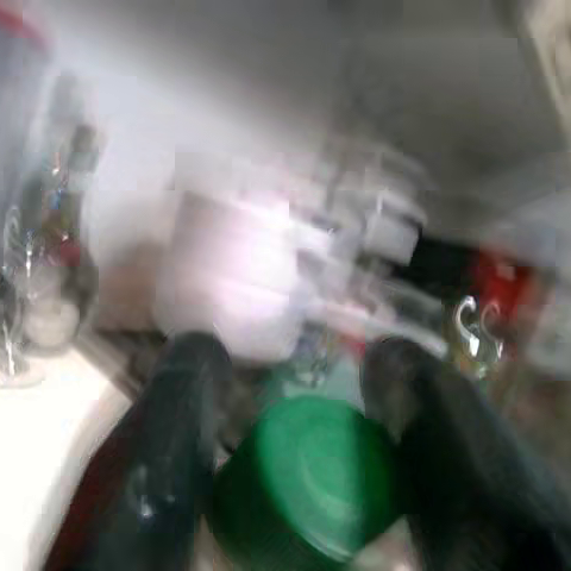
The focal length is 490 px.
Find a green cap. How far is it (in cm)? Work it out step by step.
Pixel: (303, 476)
Endpoints: (215, 483), (400, 483)
Apparent span = 400 − 215 = 185 px
Actual span ≈ 2.9 cm
Distance from the camera = focal length × actual span / apparent span = 490 × 2.9 / 185 = 7.7 cm
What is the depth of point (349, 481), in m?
0.072
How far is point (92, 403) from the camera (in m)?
0.451
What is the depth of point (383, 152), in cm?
101.2
